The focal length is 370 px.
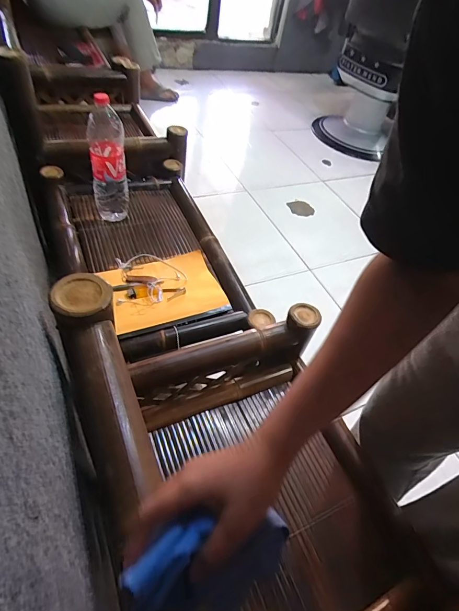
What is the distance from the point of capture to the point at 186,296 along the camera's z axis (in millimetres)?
883

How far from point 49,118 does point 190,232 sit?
0.731 m

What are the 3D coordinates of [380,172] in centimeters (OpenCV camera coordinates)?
(13.2, -11.7, 32.0)

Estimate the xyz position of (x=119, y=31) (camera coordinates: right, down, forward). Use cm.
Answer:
(-61.2, -152.5, 203.6)

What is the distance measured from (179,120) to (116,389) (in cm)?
226.3

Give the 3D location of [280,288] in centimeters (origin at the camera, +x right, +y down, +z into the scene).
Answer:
(20.8, -6.9, 149.3)

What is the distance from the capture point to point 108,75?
4.502 feet

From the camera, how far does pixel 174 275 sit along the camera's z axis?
0.905 meters

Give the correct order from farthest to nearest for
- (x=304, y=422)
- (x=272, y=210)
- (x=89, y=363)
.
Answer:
(x=272, y=210)
(x=89, y=363)
(x=304, y=422)

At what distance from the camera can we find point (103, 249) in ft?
3.186

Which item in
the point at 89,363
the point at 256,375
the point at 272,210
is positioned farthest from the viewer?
the point at 272,210

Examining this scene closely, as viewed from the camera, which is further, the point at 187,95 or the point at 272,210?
the point at 187,95

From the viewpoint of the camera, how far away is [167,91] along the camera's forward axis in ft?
7.223

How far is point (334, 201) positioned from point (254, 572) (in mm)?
1873

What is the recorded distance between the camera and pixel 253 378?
2.697 ft

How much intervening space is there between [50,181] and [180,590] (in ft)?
3.407

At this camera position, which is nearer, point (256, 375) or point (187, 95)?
point (256, 375)

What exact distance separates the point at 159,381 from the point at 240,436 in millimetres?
219

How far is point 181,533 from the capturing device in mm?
285

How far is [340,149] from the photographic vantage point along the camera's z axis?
2.350m

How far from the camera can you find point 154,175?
3.863ft

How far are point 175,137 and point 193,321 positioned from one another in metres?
0.689
